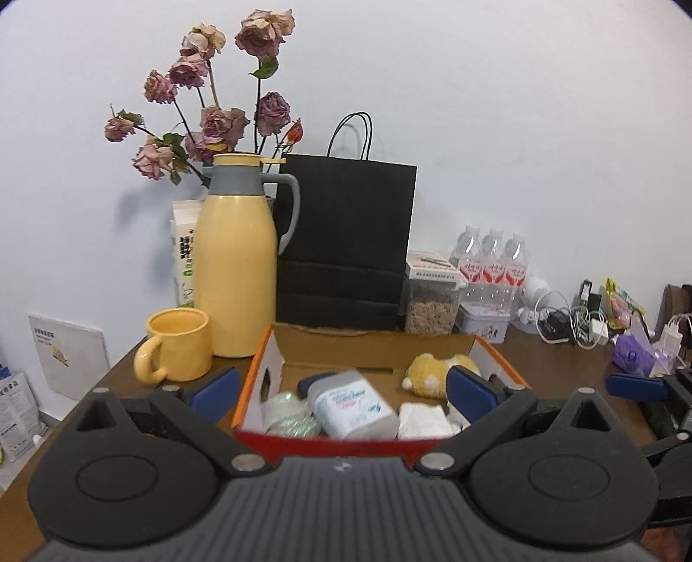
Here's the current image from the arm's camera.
What depth would a depth sensor at the camera report for the surface at [155, 271]? Answer in a sentence.
Answer: The distance between the lens and the surface at [155, 271] is 720 mm.
Depth ordering question: the yellow mug at pixel [177, 350] in front of the black paper bag at pixel [346, 242] relative to the camera? Write 1 for yes and 0 for no.
Answer: 1
what is distance of the open cardboard box at pixel [433, 346] to the camera
Answer in a sentence.
Answer: From the viewpoint of this photo, the open cardboard box at pixel [433, 346] is 488 mm away.
